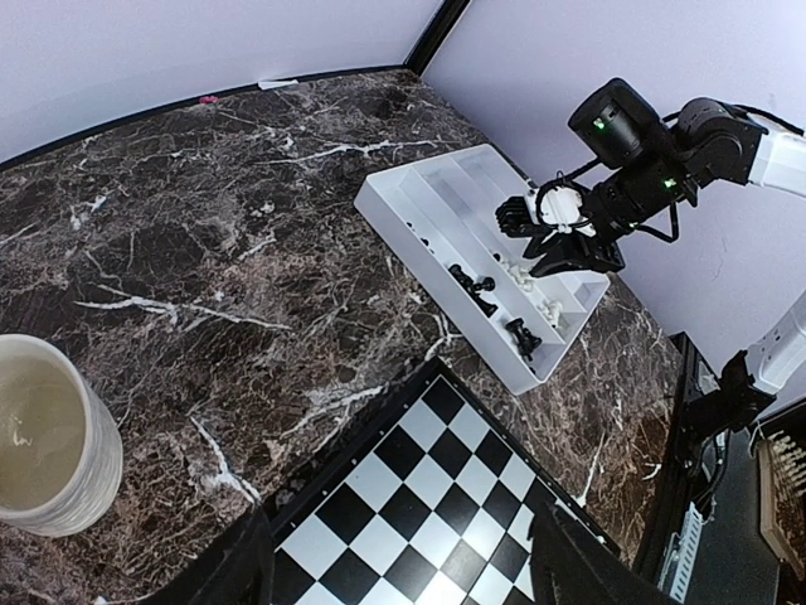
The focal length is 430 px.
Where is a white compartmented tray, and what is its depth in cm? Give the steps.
Location: (407, 195)
Endpoints: (413, 164), (569, 346)
Span in the image = √((569 − 413)² + (346 − 164)²) = 240 px
True span ≈ 26.6 cm
Depth = focal length × true span / span in the image = 430 × 26.6 / 240 = 47.7 cm
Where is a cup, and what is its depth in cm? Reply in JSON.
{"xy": [59, 437], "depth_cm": 20.4}
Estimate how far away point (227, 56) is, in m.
0.430
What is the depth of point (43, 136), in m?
0.309
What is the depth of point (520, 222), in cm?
37.5
